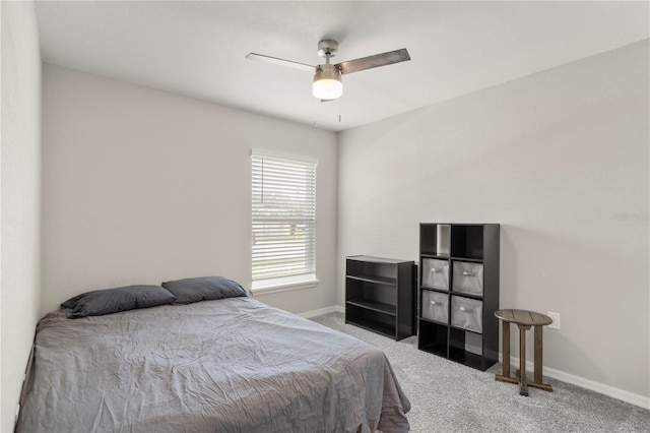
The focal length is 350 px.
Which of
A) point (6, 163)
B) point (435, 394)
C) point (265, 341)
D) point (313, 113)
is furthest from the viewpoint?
point (313, 113)

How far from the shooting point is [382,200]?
4426 millimetres

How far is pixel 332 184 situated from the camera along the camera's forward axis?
4.98m

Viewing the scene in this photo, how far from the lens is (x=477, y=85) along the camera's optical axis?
3.33 meters

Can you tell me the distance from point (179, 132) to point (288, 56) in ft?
5.09

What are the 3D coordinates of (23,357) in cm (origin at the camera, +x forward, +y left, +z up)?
(169, 148, -69)

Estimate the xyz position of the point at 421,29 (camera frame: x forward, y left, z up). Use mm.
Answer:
(2344, -659, 1266)

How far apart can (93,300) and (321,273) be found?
9.00 ft

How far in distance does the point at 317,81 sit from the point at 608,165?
7.67ft

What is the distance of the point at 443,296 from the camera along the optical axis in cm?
339

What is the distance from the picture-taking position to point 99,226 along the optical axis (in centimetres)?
310

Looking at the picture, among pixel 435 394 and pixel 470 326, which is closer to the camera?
pixel 435 394

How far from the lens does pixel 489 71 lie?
3004mm

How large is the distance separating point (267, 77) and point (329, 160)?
1.96m

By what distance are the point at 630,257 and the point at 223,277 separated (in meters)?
3.49

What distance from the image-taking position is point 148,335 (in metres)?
2.24

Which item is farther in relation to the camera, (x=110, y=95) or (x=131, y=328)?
(x=110, y=95)

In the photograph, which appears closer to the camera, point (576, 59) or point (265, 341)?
point (265, 341)

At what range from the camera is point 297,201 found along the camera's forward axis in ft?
15.1

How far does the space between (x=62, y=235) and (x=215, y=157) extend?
1.59 m

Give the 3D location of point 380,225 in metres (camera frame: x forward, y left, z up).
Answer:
(4.45, -0.71, -0.11)

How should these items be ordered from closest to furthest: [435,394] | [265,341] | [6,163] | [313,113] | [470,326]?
1. [6,163]
2. [265,341]
3. [435,394]
4. [470,326]
5. [313,113]

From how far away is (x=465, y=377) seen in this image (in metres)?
2.89
